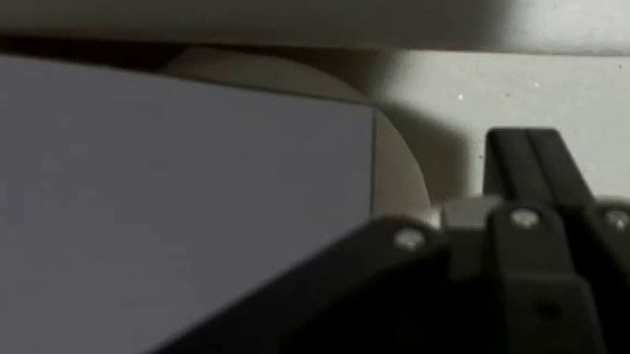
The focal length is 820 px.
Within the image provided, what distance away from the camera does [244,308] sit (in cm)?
10.8

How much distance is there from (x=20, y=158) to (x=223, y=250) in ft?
0.210

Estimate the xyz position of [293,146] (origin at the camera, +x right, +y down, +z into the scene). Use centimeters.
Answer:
(-0.5, -0.8, 21.5)

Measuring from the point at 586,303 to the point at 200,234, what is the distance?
0.148m

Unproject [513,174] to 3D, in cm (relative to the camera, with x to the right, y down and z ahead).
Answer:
(3.5, -0.1, 14.4)

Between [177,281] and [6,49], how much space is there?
8.5cm

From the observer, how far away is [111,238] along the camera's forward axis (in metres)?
0.242

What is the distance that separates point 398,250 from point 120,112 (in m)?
0.130

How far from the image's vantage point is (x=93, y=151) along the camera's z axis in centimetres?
23.3

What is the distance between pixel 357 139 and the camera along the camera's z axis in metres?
0.210

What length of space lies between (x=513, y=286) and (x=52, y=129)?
0.166 metres

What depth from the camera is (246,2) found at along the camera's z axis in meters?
0.230

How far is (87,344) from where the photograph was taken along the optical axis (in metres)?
0.257

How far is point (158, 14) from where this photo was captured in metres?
0.231

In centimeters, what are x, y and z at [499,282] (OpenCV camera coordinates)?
(2.4, 1.3, 10.6)

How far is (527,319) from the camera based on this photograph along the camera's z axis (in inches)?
3.79

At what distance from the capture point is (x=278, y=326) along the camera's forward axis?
0.340 feet

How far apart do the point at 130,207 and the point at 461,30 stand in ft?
0.348
